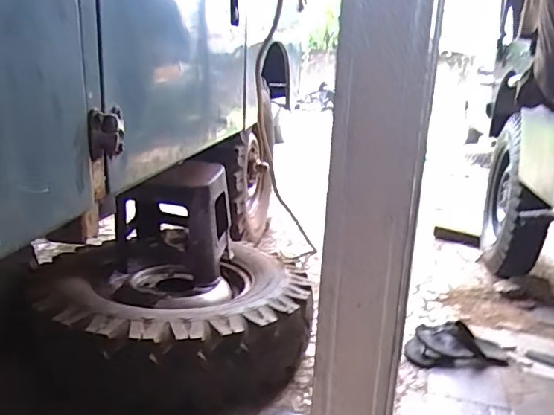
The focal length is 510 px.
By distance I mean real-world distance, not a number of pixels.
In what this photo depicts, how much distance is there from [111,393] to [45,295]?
0.962 ft

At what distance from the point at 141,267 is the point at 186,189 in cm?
34.5

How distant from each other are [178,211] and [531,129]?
1.218 meters

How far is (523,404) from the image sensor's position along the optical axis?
52.09 inches

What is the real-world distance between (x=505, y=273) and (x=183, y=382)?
1.555 metres

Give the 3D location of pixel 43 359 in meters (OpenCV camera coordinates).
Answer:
(-0.500, 0.326, 1.099)

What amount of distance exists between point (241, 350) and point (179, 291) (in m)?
0.350

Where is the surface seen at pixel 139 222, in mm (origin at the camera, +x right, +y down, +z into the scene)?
(-439, 46, 1640)

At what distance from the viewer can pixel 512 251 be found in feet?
6.684

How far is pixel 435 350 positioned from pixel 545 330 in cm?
52.4

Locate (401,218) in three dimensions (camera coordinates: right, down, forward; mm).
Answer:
(109, 9, 450)

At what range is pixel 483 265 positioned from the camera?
235.4cm

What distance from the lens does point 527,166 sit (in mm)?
1845

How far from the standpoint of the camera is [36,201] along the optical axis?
1.865 ft

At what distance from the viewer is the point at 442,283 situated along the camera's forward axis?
208.6cm

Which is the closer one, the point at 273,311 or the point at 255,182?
the point at 273,311

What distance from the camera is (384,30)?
0.422 meters

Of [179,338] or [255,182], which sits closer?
[179,338]

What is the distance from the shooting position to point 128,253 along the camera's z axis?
152.6 cm

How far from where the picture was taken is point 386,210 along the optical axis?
1.475 feet

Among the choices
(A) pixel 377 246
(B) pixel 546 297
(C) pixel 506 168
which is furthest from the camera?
(C) pixel 506 168

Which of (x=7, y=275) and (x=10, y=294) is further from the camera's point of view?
(x=7, y=275)

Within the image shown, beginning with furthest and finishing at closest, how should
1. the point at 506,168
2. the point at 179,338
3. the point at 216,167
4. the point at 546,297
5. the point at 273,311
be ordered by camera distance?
1. the point at 506,168
2. the point at 546,297
3. the point at 216,167
4. the point at 273,311
5. the point at 179,338
